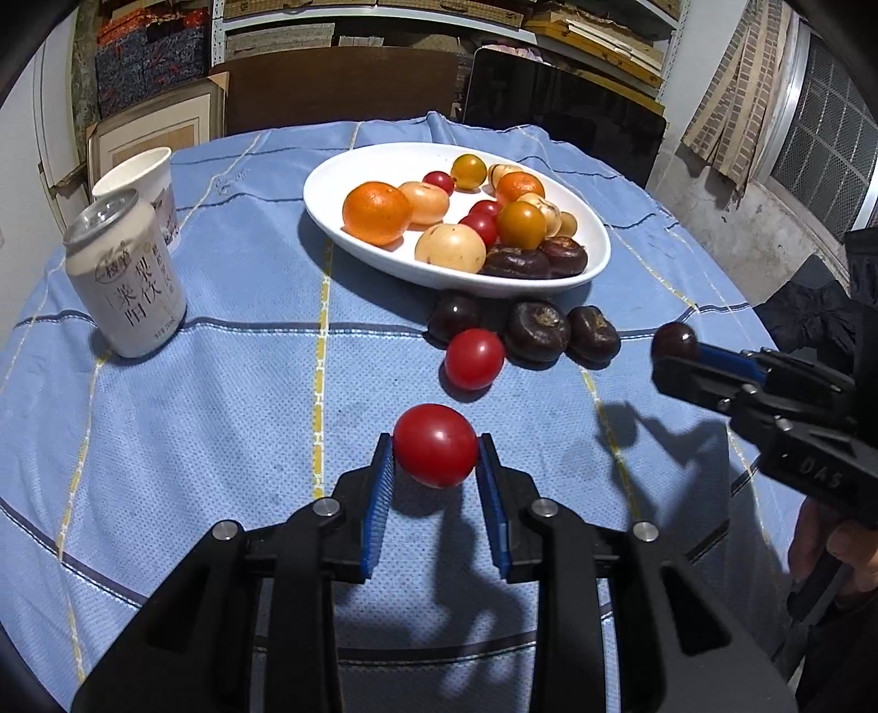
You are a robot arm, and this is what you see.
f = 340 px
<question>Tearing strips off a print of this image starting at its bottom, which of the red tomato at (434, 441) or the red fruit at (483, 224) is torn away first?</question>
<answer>the red tomato</answer>
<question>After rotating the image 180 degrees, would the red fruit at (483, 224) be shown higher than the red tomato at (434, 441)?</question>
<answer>no</answer>
